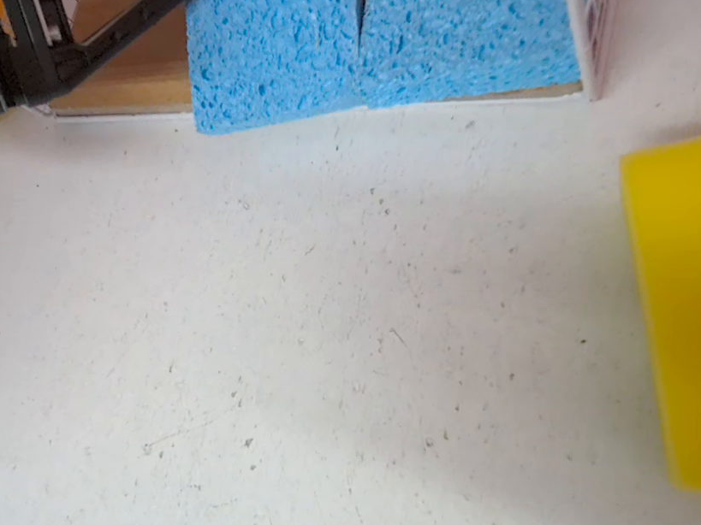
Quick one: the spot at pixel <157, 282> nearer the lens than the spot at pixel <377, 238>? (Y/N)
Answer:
N
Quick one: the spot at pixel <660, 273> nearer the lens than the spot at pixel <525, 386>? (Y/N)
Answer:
Y
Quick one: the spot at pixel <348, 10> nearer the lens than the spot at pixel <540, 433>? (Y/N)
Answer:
N
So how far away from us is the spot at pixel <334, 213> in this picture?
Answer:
Around 243mm.
